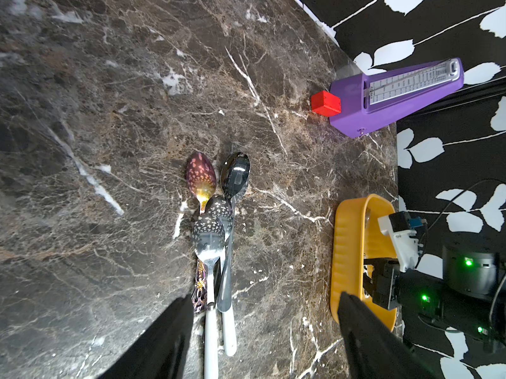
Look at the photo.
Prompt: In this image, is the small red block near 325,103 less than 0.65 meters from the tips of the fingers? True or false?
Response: true

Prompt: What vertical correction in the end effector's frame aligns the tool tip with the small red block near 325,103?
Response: 0.036 meters up

